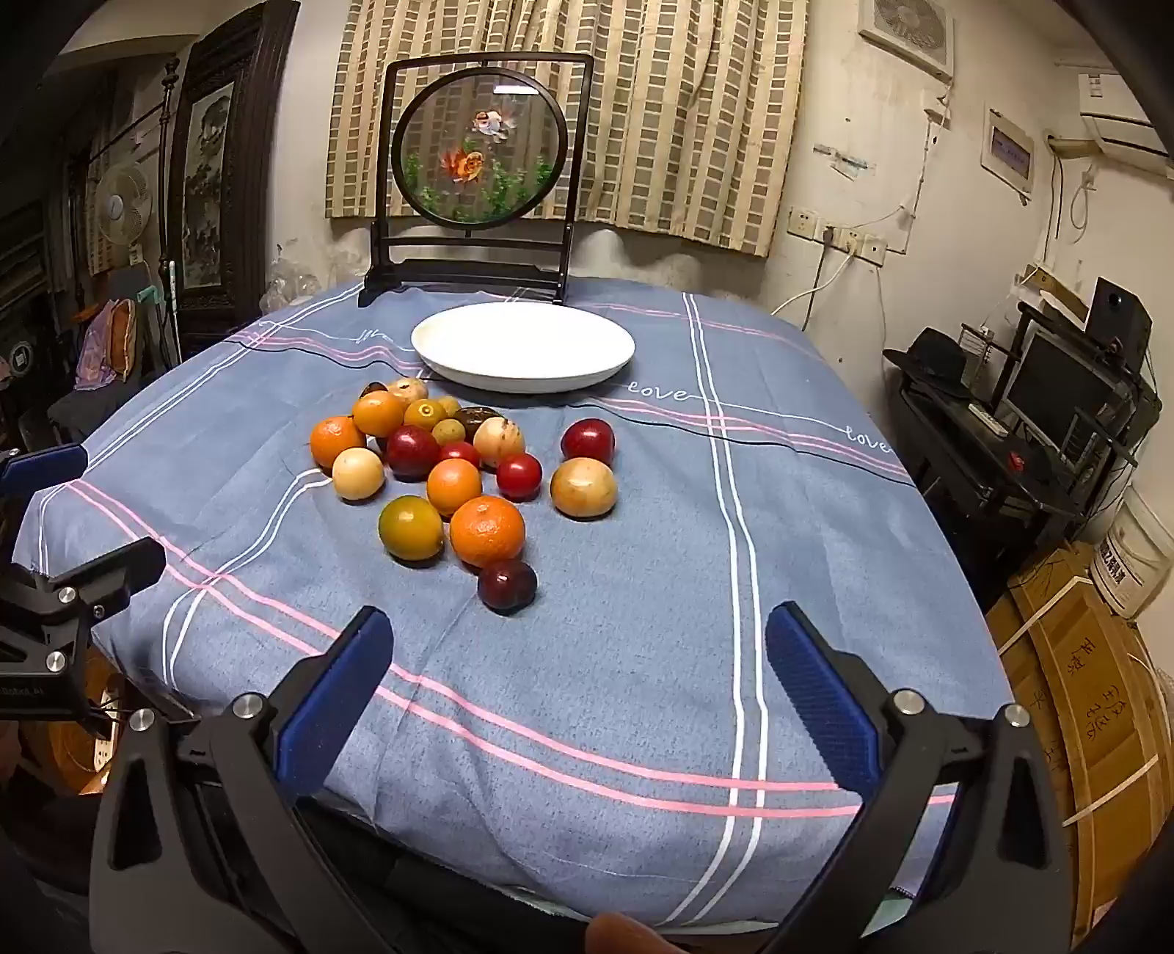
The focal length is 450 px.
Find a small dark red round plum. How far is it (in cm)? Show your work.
Location: (507, 585)
Edge pixels: (480, 599), (534, 572)
Size in the image = √((534 − 480)² + (599 − 572)²) = 60 px
Real size ≈ 3.3 cm
Depth = focal length × real size / size in the image = 450 × 3.3 / 60 = 24.8 cm
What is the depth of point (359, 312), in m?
0.618
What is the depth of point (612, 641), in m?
0.227
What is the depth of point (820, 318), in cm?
121.9
